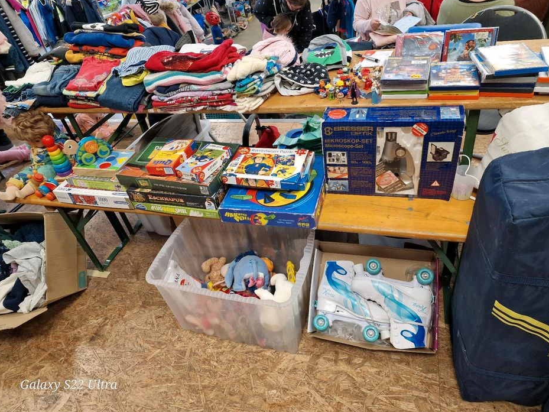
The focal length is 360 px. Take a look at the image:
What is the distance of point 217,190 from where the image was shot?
1752 mm

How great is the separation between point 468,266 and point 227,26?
738 cm

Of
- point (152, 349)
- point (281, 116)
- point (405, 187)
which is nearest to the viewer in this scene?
point (405, 187)

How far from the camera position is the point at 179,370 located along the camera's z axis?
6.58ft

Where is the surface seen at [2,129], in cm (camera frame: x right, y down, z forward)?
(-338, -95, 449)

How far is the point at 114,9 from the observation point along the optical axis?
5.64 m

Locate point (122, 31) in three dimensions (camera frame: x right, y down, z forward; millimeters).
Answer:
(-1008, -1157, 2382)

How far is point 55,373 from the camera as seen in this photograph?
2100mm

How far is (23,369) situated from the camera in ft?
7.06

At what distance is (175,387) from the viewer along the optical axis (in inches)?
76.0

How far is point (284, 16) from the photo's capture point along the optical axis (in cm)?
354

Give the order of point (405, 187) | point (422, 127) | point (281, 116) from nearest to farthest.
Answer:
point (422, 127), point (405, 187), point (281, 116)

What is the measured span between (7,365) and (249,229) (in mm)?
1677

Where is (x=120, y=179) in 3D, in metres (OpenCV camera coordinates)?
(-0.80, -0.14, 1.87)

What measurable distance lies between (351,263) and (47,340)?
1964 millimetres

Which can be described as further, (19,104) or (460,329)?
(19,104)

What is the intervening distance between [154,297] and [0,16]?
15.5 ft

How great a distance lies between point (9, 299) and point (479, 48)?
2811 mm

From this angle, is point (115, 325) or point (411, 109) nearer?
point (411, 109)

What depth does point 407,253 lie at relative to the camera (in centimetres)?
202

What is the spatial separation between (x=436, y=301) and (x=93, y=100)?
2.25 m

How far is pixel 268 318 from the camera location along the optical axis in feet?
6.04

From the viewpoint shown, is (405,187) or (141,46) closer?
(405,187)
